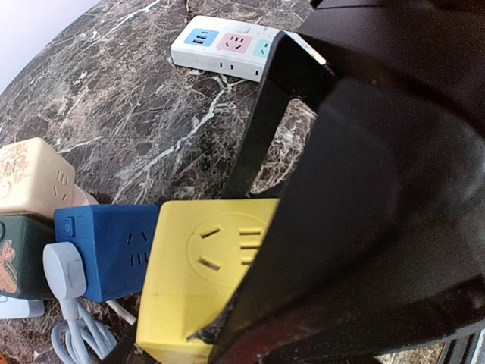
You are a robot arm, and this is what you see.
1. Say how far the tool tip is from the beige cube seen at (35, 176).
About 17.3 cm
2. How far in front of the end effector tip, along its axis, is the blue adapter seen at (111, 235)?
About 5.5 cm
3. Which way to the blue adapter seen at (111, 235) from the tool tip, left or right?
Left
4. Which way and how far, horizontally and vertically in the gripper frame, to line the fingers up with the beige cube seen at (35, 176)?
15.1 cm to the left, 2.9 cm up
